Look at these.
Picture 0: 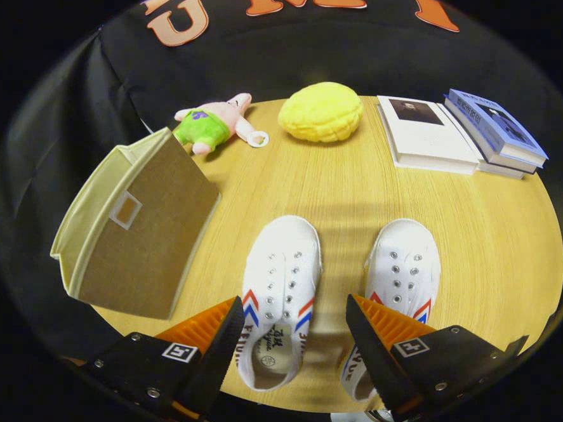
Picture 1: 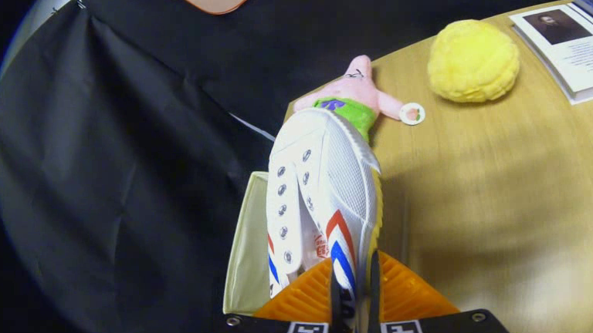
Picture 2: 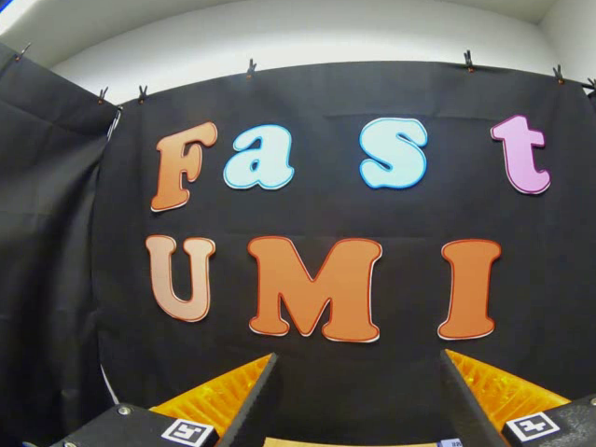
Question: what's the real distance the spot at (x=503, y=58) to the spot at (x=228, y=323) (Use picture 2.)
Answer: 171.7 centimeters.

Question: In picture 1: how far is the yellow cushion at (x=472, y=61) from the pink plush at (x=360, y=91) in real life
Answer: 21.0 centimeters.

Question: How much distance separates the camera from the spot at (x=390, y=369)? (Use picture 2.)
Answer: 69.5 centimeters.

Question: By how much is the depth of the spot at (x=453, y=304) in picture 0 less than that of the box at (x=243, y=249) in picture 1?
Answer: 20.0 centimeters.

